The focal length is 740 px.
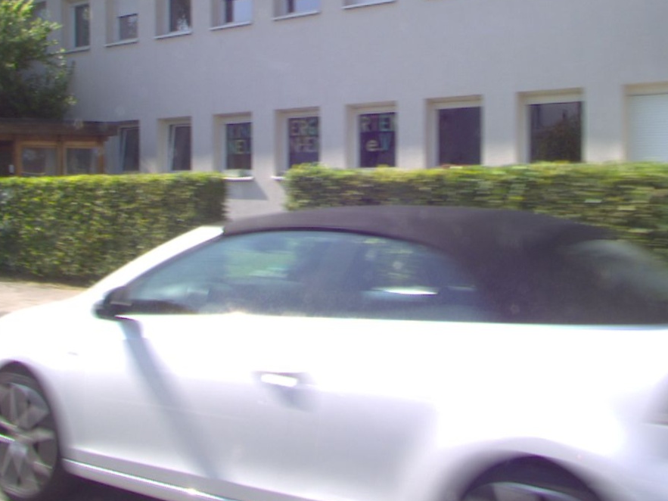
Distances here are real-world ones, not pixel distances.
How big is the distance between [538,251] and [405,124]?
420 inches

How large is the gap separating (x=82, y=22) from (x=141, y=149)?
429 centimetres

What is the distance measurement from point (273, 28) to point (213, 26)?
1.66m

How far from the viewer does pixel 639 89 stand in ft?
36.0

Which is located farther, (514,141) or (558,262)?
(514,141)

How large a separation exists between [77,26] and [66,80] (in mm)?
1529

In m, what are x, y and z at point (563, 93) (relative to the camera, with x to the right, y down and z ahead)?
(3.64, -2.41, 11.59)

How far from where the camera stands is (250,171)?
1631 cm

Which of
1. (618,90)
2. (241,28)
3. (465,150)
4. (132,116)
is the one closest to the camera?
(618,90)

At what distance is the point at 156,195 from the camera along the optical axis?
9.53 meters

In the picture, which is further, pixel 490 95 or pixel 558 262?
pixel 490 95

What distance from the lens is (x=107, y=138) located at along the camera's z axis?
607 inches

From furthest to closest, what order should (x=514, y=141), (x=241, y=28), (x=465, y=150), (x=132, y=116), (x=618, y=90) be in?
(x=465, y=150) > (x=132, y=116) > (x=241, y=28) > (x=514, y=141) > (x=618, y=90)

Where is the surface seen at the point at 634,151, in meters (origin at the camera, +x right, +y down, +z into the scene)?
(4.55, -1.45, 11.10)

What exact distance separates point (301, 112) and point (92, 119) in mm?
5956

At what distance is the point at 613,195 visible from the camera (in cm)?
629

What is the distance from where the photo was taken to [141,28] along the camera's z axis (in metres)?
16.4

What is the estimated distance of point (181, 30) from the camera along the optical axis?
665 inches

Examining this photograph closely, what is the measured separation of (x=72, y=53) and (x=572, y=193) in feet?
48.9

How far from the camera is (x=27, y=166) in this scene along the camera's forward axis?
14.0 m

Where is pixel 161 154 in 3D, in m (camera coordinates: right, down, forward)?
(-3.84, -2.08, 16.47)

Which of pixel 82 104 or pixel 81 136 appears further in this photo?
pixel 82 104

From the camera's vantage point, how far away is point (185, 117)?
15854 millimetres
